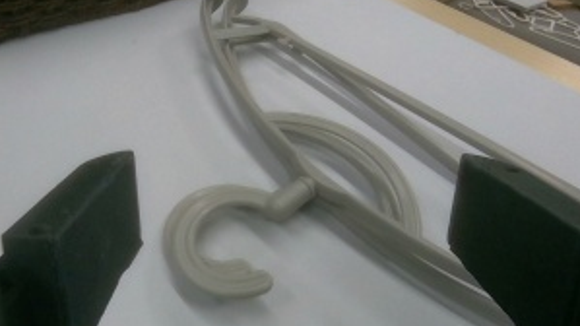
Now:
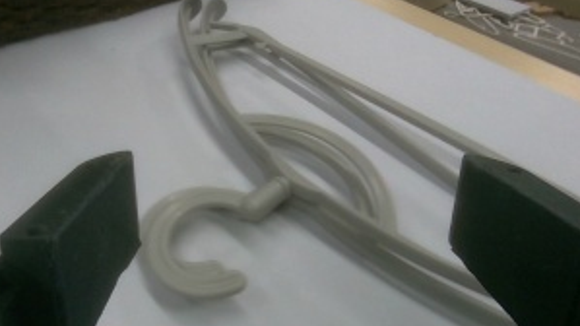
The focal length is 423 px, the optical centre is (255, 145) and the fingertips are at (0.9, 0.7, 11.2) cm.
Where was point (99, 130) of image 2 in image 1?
[121, 125]
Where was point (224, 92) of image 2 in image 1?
[247, 88]
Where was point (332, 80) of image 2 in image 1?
[354, 78]
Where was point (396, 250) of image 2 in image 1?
[417, 252]
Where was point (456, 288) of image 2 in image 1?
[475, 290]
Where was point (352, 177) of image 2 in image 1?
[376, 179]
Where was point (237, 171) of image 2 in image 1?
[262, 170]
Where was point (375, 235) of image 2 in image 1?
[397, 237]
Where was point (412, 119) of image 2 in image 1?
[433, 119]
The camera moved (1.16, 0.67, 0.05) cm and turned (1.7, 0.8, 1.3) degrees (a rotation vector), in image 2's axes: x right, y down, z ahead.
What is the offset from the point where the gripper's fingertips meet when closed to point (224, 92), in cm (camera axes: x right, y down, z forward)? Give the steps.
Match in image 1: (247, 88)
Lens distortion: small
With the camera's turn undone = (247, 88) rotated by (-1.7, -0.8, -1.3) degrees = (240, 101)
Parallax in x = 240 - 224 = 16 px
Pixels from centre = 240 - 255 = -15 px
Depth = (focal length * move right - pixels from centre * move ahead) / parallax = (423 * 1.16 - (-15) * 0.05) / 16 = (490.68 - (-0.75)) / 16 = 491.43 / 16 = 30.7 cm
Right of the camera = (x - centre x) * depth / focal length = (224 - 255) * 30.7 / 423 = -2.2 cm
Down from the camera = (y - centre y) * depth / focal length = (92 - 145) * 30.7 / 423 = -3.8 cm
Offset = (right, down, depth) - fingertips = (-2.2, -3.8, 30.7) - (0.9, 0.7, 11.2) = (-3.1, -4.5, 19.5) cm
Between the fingers? no
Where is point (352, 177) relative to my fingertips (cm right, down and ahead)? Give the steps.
Match in image 1: (376, 179)
Lens distortion: small
With the camera's turn undone = (376, 179) rotated by (-1.7, -0.8, -1.3) degrees = (371, 189)
Parallax in x = 371 - 352 = 19 px
Pixels from centre = 371 - 255 = 116 px
Depth = (focal length * move right - pixels from centre * move ahead) / parallax = (423 * 1.16 - 116 * 0.05) / 19 = (490.68 - 5.8) / 19 = 484.88 / 19 = 25.5 cm
Right of the camera = (x - centre x) * depth / focal length = (352 - 255) * 25.5 / 423 = 5.8 cm
Down from the camera = (y - centre y) * depth / focal length = (177 - 145) * 25.5 / 423 = 1.9 cm
Offset = (right, down, depth) - fingertips = (5.8, 1.9, 25.5) - (0.9, 0.7, 11.2) = (4.9, 1.2, 14.3) cm
Between the fingers? no
